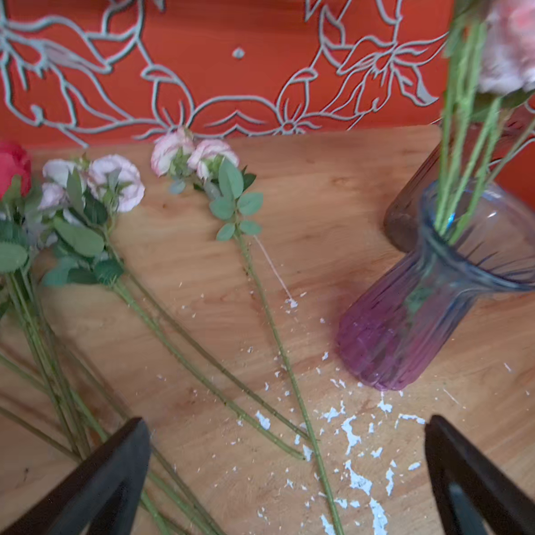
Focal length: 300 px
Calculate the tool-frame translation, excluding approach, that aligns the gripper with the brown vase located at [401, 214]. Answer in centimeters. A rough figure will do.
Right 19 cm, down 7 cm.

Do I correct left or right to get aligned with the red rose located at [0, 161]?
Left.

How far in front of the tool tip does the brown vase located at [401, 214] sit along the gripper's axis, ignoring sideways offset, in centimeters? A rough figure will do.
40 cm.

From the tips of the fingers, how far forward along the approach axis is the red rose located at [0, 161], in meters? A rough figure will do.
0.24 m.

